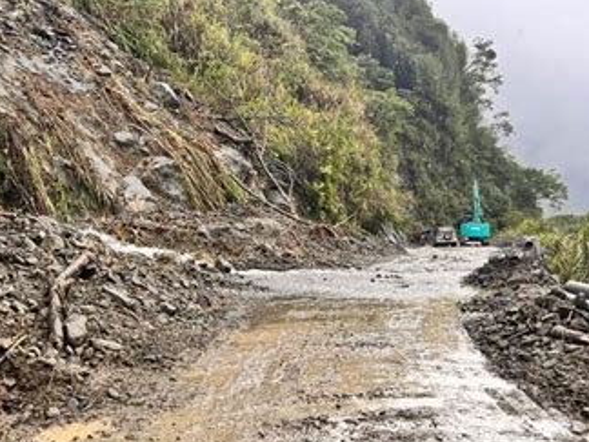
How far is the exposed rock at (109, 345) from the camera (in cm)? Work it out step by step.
Endpoints: (90, 341), (123, 347)
Physical size ≈ 25.9 cm
Size in pixels = sqrt((123 - 90)^2 + (347 - 341)^2) = 34 px
Focal length ≈ 660 px
Depth = focal length * physical size / size in pixels = 660 * 25.9 / 34 = 502.8 cm
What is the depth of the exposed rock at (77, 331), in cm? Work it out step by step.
Endpoints: (76, 313), (76, 346)
Physical size ≈ 25.4 cm
Size in pixels = 346 - 313 = 33 px
Depth = focal length * physical size / size in pixels = 660 * 25.4 / 33 = 508.0 cm
